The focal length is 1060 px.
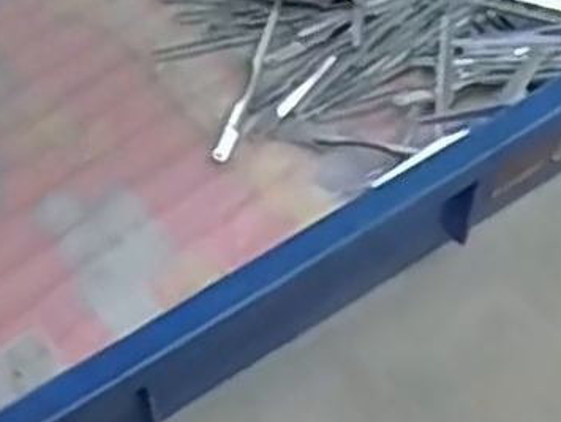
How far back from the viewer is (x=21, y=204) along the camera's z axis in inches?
18.08

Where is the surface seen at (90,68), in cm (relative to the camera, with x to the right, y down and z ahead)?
(-9.2, -6.9, 51.0)

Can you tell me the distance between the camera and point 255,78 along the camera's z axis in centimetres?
49.8

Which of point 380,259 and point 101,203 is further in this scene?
point 101,203

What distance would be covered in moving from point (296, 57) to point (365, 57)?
34 mm

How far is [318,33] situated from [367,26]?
2.5cm

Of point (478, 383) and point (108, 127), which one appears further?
point (108, 127)

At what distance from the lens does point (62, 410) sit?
13.01 inches

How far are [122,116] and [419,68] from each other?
0.466 feet

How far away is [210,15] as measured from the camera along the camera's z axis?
524 millimetres

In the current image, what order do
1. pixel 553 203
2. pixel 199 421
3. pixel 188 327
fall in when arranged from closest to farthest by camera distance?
pixel 188 327 < pixel 199 421 < pixel 553 203

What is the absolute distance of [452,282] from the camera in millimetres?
434

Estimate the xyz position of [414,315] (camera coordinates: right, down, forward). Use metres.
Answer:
(0.054, 0.041, 0.425)

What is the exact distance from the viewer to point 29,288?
43.4cm

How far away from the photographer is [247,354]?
400mm

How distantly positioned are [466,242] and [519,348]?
0.050 meters

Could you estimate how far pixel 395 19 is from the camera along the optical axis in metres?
0.503

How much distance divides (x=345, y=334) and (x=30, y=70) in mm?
207

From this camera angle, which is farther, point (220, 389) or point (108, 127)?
point (108, 127)

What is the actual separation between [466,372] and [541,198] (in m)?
0.091

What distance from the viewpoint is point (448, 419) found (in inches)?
15.70

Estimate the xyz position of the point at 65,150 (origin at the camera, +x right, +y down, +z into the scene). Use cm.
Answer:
(-9.7, -2.7, 47.7)

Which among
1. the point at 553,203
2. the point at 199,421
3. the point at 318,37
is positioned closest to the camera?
the point at 199,421
